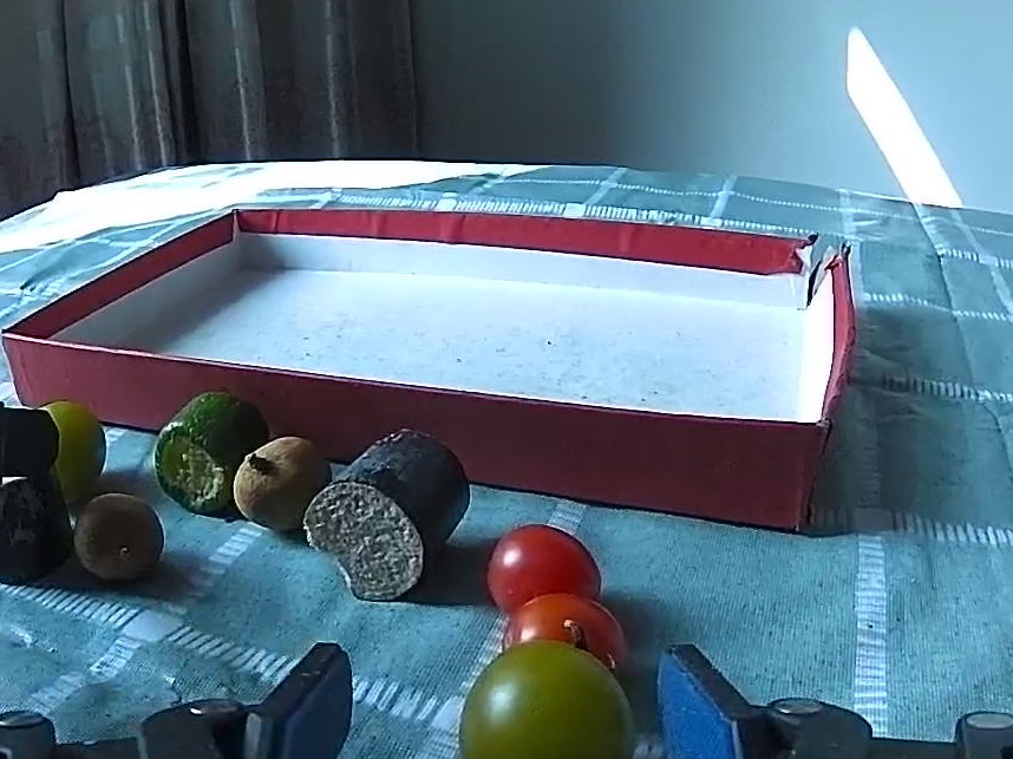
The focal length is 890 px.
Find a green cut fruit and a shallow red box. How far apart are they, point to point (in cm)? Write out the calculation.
Green cut fruit: pixel (208, 440), depth: about 26.3 cm
Shallow red box: pixel (595, 361), depth: about 35.7 cm
Difference in the image plane: about 13.2 cm
Depth difference = 35.7 - 26.3 = 9.4 cm
Distance = sqrt(difference in the image plane^2 + depth difference^2) = sqrt(13.2^2 + 9.4^2) = 16.2 cm
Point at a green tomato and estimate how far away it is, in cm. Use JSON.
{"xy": [543, 718], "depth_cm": 15.3}
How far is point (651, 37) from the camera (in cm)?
115.2
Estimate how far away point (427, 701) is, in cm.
19.7
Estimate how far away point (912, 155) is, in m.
1.016
